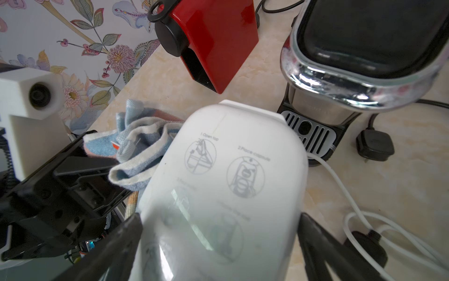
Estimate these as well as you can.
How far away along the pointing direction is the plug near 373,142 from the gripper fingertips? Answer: 16.1 centimetres
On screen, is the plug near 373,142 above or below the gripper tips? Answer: Above
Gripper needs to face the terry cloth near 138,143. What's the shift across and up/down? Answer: Left 6.3 centimetres and up 2.8 centimetres
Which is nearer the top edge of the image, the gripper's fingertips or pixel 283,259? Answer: The gripper's fingertips
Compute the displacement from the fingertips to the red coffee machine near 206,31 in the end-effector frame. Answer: Left 2.6 centimetres, up 11.7 centimetres and forward 27.1 centimetres
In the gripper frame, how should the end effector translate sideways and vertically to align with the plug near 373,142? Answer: Right 24.8 centimetres and down 3.5 centimetres
